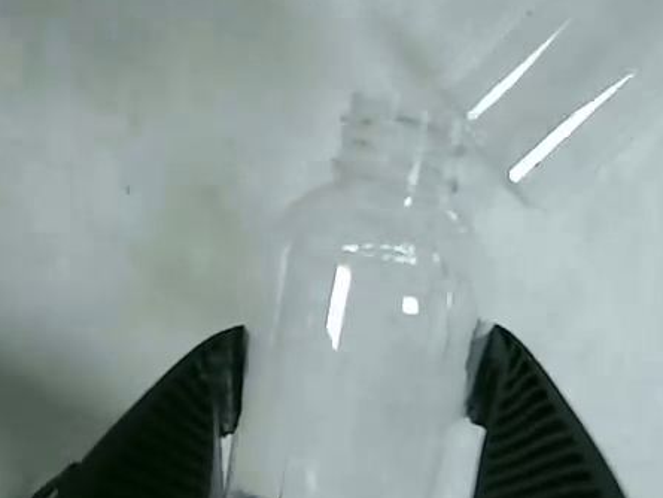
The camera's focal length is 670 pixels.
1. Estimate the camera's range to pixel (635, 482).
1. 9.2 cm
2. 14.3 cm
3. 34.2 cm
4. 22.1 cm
4
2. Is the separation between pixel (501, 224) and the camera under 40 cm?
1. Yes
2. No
1
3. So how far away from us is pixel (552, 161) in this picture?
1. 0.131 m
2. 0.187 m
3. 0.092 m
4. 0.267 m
2
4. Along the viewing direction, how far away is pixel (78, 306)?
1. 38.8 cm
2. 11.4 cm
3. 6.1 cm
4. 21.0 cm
4
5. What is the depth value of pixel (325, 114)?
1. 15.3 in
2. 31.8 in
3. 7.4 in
3
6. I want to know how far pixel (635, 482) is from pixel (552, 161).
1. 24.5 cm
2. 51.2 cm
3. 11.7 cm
3
